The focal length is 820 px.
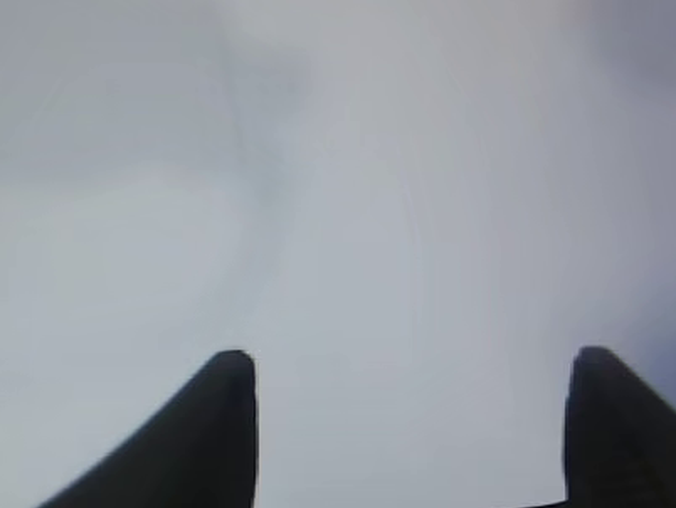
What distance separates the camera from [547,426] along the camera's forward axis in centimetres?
32.2

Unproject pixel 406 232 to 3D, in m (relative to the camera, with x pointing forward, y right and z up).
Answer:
(0.311, 0.026, 0.008)

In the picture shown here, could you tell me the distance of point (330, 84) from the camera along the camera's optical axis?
30.3 cm

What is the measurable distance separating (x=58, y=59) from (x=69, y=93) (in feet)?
0.041

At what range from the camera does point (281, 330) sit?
1.038ft

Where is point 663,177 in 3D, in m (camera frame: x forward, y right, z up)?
(0.308, 0.124, 0.029)

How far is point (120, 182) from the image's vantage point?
1.012ft

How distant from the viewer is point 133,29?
30.1 cm

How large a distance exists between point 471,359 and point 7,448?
174 mm

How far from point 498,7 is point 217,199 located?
4.99 inches

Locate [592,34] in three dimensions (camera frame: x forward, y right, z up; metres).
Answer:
(0.301, 0.096, 0.082)

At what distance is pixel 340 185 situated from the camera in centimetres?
30.9

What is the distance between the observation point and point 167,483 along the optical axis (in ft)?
0.279

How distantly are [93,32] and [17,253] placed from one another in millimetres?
84

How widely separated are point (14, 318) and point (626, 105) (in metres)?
0.240

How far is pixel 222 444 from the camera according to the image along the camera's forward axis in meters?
0.100

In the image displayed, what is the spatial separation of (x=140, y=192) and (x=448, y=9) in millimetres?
132

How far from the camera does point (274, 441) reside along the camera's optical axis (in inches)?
12.67
